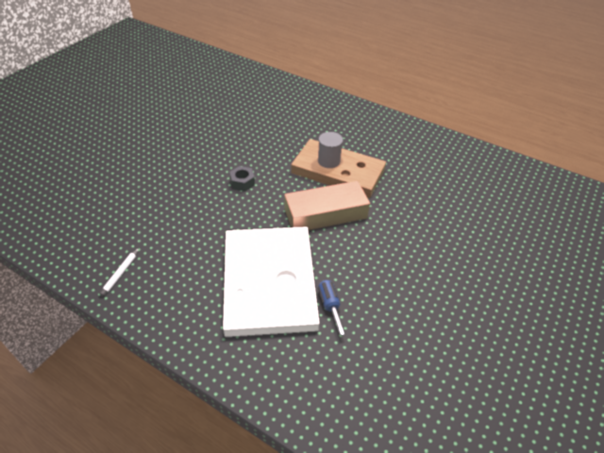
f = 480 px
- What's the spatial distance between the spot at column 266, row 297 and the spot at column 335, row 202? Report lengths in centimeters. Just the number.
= 19.8
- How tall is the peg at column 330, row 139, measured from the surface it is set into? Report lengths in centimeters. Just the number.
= 4.8
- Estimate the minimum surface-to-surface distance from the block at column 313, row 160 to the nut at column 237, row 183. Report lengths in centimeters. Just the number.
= 6.9
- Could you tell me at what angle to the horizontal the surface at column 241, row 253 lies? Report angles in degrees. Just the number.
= 0
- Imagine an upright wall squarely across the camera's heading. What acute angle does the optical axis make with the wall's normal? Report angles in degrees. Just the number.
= 47
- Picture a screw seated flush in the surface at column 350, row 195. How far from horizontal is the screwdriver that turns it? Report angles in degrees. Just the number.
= 90
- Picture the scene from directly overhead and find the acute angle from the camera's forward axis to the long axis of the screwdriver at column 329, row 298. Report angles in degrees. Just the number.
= 15
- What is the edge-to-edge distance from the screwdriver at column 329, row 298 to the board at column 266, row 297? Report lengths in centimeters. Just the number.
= 0.5
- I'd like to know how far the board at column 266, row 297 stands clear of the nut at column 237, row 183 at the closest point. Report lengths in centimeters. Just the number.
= 10.5
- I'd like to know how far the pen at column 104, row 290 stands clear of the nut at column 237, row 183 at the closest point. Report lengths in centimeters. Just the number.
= 19.0
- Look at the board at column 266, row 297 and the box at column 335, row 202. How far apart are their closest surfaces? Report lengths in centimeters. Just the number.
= 0.5
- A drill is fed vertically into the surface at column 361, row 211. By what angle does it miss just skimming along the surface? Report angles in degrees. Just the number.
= 0
